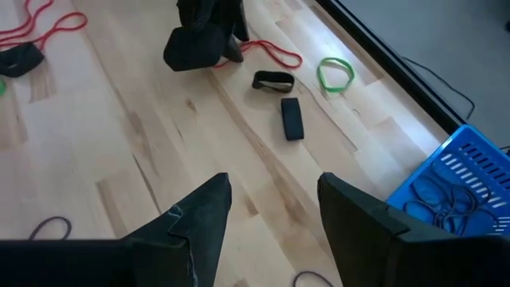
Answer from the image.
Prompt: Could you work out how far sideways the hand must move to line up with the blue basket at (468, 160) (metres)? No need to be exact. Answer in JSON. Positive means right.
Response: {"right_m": 0.23}

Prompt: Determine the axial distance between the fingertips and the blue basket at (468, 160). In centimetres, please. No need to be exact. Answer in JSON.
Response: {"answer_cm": 17}

